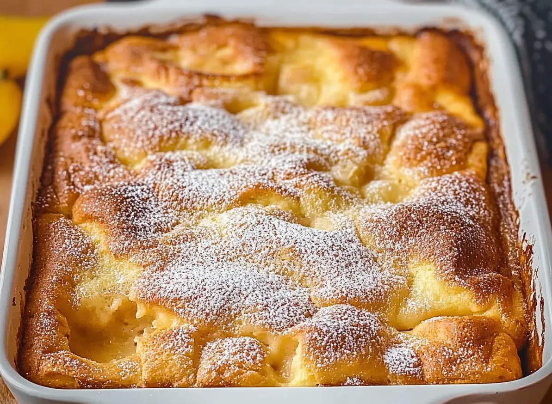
Set the gripper width for the baked dessert: how wide is it?

Looks like 0.205 m.

Depth reading at the baked dessert?

Looks like 0.453 m.

